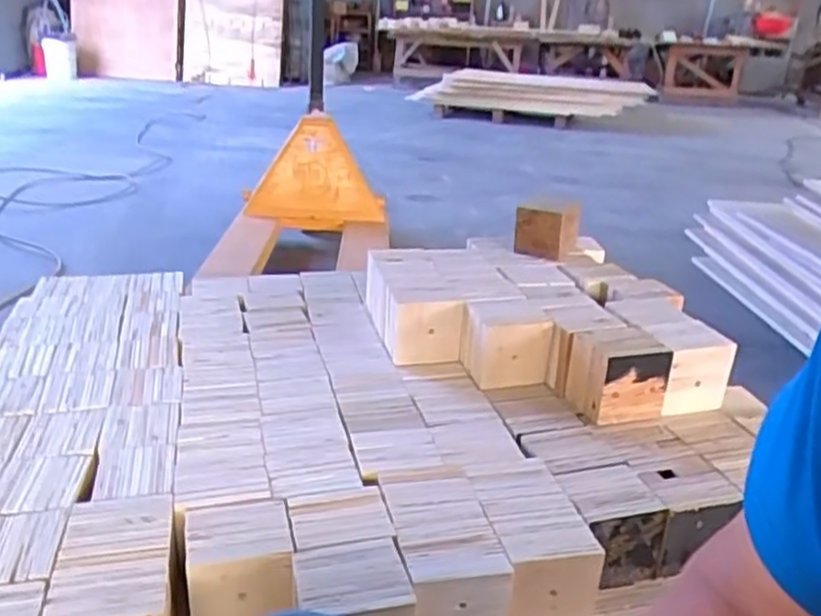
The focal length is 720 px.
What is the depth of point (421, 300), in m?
1.03
